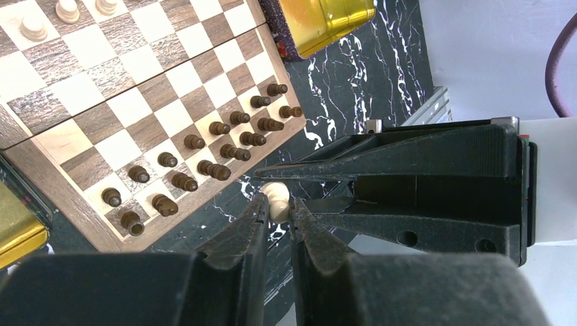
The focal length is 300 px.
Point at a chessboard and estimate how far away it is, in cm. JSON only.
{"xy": [128, 163], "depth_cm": 28.3}
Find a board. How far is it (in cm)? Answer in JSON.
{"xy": [101, 53], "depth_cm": 25.8}
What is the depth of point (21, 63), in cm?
22.7
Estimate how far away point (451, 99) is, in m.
0.700
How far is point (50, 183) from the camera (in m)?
0.248
